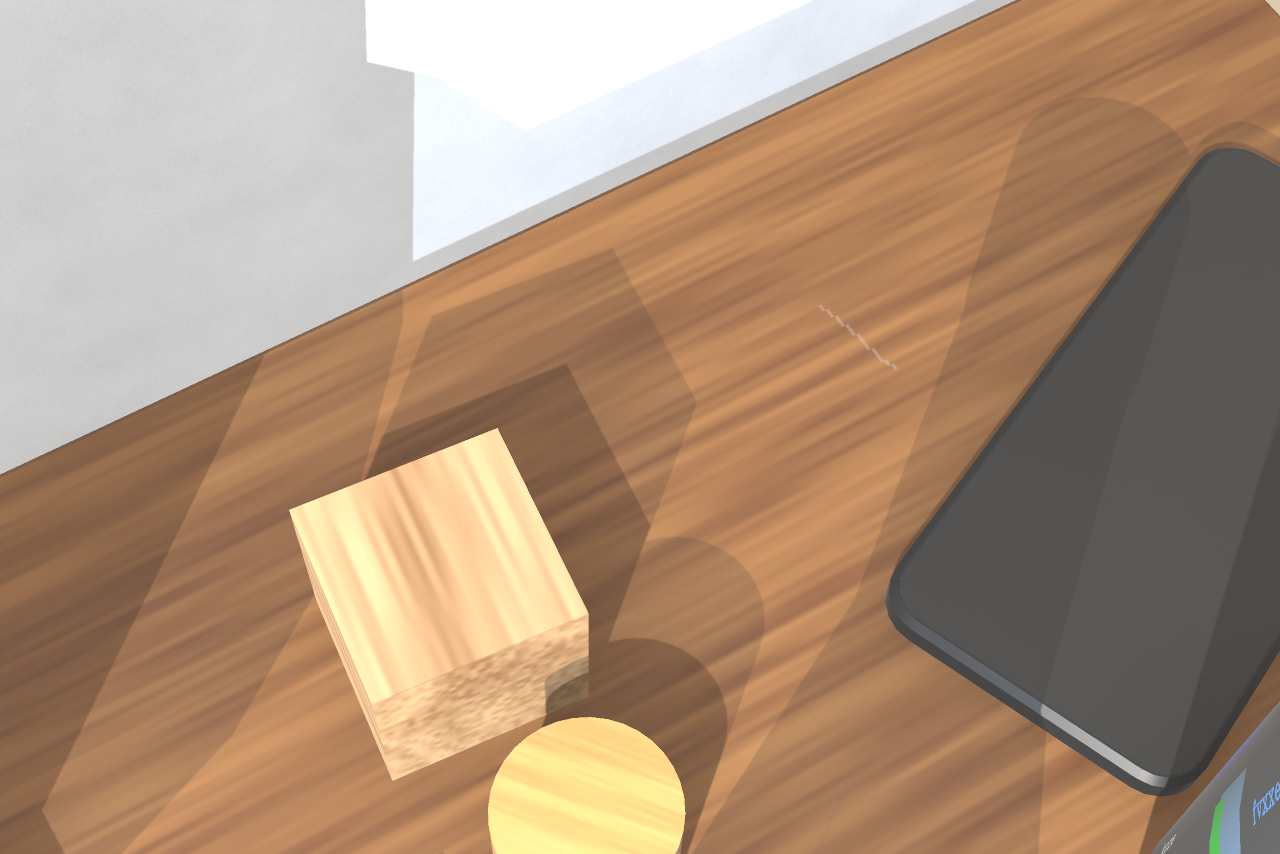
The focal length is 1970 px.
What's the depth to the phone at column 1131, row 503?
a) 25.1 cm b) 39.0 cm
b
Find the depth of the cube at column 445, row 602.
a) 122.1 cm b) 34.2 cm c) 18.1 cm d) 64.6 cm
b
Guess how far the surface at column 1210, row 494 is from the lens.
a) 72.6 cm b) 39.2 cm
b
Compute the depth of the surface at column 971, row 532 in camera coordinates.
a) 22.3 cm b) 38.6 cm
b
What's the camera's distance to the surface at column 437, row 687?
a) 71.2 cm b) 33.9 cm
b
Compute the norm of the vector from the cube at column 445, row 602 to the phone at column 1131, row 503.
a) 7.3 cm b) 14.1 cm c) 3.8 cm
b
